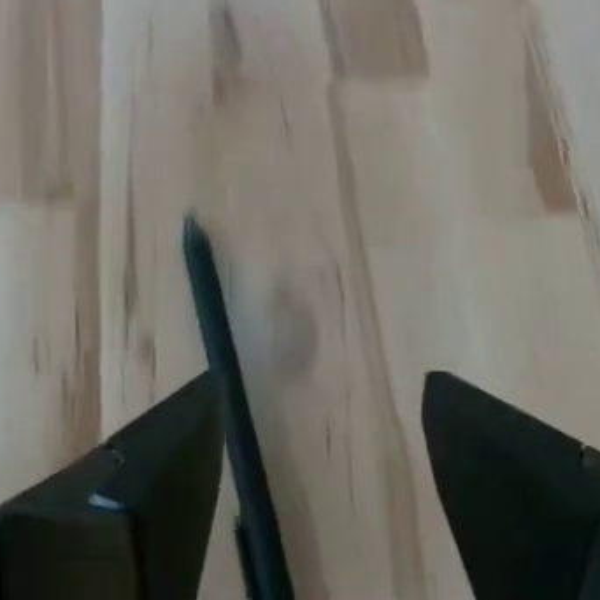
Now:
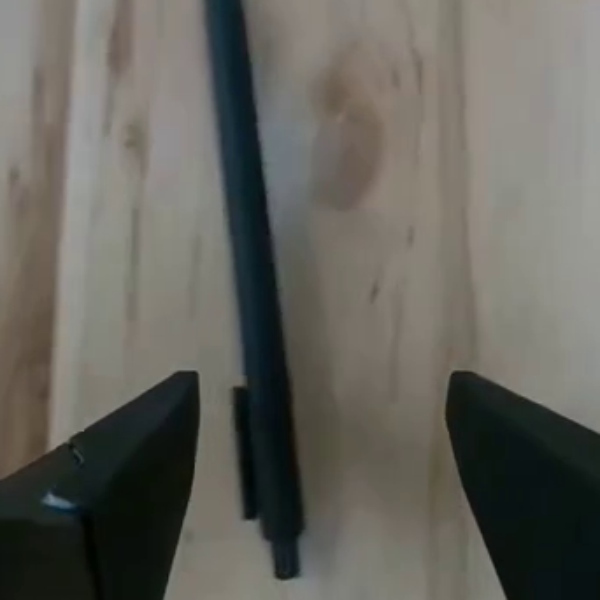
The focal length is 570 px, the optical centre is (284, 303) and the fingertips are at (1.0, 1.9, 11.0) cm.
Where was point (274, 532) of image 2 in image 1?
out of view
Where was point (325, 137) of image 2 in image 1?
[278, 333]
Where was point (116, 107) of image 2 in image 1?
[130, 332]
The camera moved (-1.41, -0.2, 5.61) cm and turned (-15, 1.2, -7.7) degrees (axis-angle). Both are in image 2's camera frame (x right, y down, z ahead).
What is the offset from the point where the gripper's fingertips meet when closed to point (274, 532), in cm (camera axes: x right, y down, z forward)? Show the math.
Match in image 1: out of view, so can't triangulate
Depth by eye ≈ 12.7 cm
Right of the camera = (x − centre x) × depth / focal length = (274 − 284) × 12.7 / 570 = -0.2 cm
Down from the camera = (y − centre y) × depth / focal length = (532 − 303) × 12.7 / 570 = 5.1 cm
Offset = (right, down, depth) − fingertips = (-0.2, 5.1, 12.7) − (1.0, 1.9, 11.0) = (-1.2, 3.2, 1.7) cm
Would the fingertips close on that exact spot? no
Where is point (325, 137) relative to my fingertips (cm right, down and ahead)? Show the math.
Match in image 1: (278, 333)
Lens distortion: small
Corrected for the turn = (278, 333) rotated by (15, -1.2, 7.7) degrees = (272, 180)
Shift in x = 272 − 325 = -53 px
Pixels from centre = 272 − 284 = -12 px
Depth = (focal length × move right − pixels from centre × move ahead) / shift = (570 × (-1.41) − (-12) × 5.61) / (-53) = (-803.7 − (-67.32)) / (-53) = -736.38 / (-53) = 13.9 cm
Right of the camera = (x − centre x) × depth / focal length = (325 − 284) × 13.9 / 570 = 1.0 cm
Down from the camera = (y − centre y) × depth / focal length = (137 − 303) × 13.9 / 570 = -4.0 cm
Offset = (right, down, depth) − fingertips = (1.0, -4.0, 13.9) − (1.0, 1.9, 11.0) = (0.0, -5.9, 2.9) cm
Would the fingertips close on that exact spot? no
